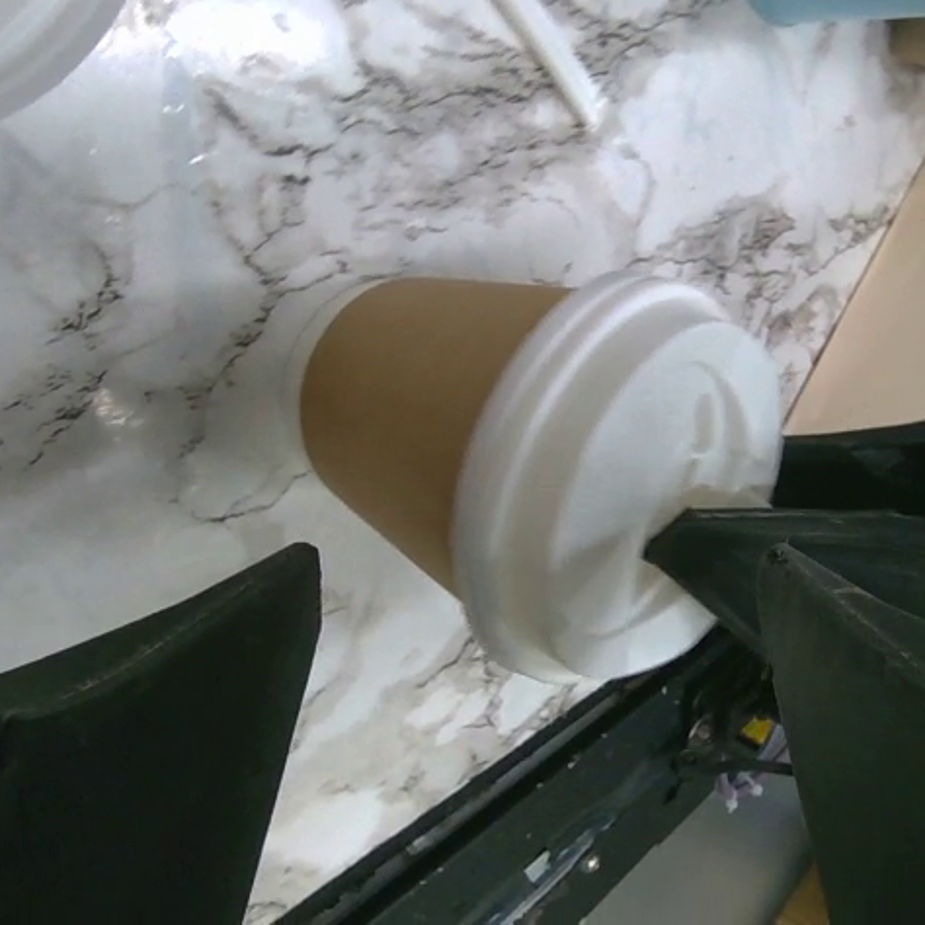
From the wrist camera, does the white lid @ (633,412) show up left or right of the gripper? right
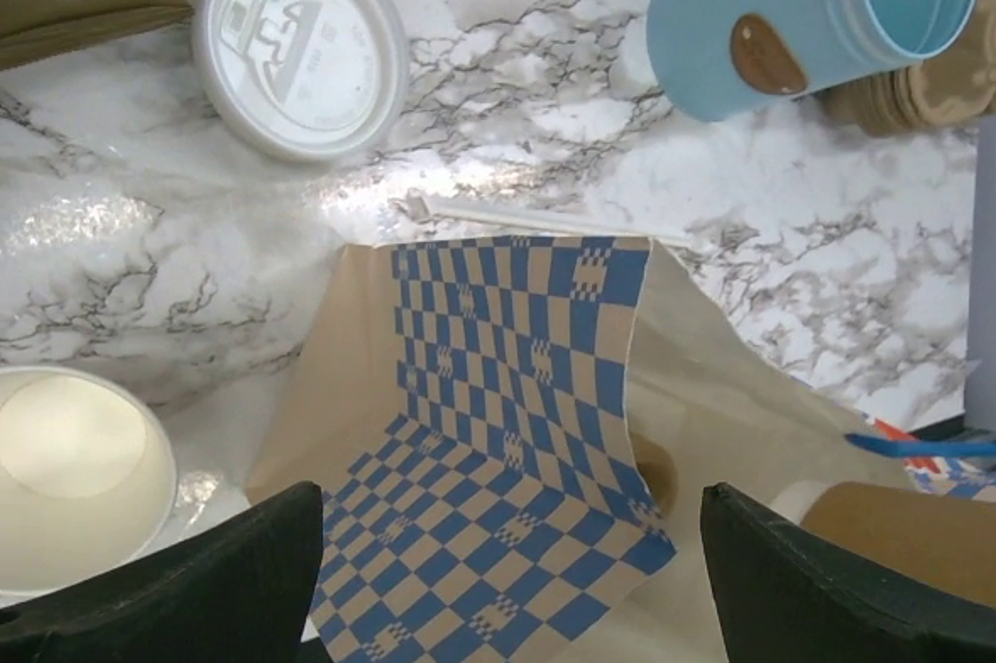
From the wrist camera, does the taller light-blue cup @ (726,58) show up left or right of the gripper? right
